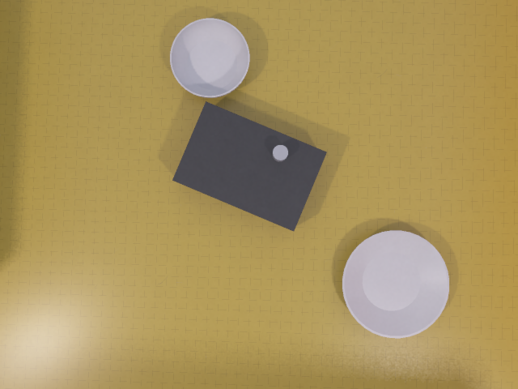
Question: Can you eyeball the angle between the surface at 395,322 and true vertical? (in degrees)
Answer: 58°

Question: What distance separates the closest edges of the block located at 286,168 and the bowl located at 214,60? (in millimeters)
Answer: 9 millimeters

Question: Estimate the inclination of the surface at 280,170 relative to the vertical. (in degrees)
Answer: 90°

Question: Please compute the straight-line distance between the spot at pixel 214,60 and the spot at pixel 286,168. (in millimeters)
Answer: 201 millimeters

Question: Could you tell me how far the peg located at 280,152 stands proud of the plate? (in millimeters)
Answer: 18 millimeters

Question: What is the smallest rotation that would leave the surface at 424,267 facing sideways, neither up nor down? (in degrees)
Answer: 62°

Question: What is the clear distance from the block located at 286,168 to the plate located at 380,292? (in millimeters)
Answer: 90 millimeters

